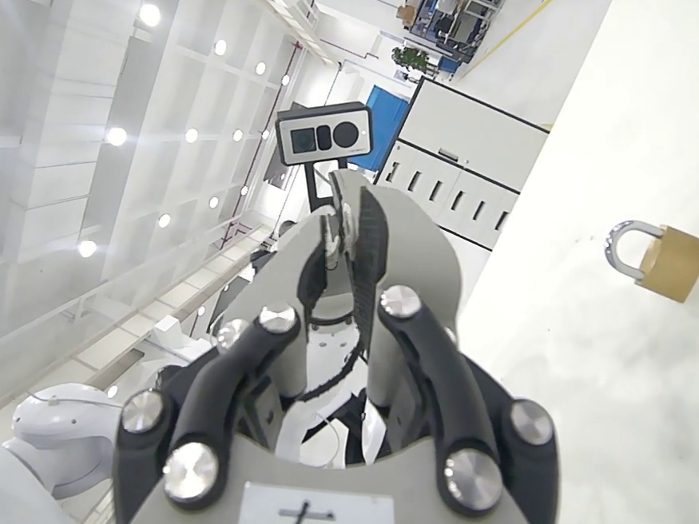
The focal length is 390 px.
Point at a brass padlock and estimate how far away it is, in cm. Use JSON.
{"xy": [669, 270], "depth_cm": 24.3}
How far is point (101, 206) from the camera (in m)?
4.183
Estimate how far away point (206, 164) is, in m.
5.756
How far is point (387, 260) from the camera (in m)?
0.100
